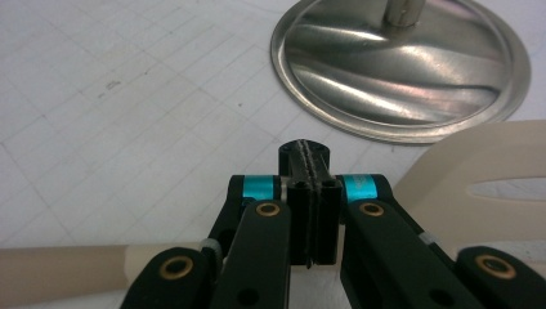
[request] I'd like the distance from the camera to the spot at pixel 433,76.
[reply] 14.6 centimeters
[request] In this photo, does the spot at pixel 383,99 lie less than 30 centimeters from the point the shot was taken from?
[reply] Yes
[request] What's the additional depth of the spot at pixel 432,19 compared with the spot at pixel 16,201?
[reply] 3.5 centimeters
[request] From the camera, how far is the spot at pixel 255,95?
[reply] 15.8 centimeters
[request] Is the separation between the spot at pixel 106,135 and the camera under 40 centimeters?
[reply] Yes
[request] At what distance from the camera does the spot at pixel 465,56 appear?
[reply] 15.1 centimeters
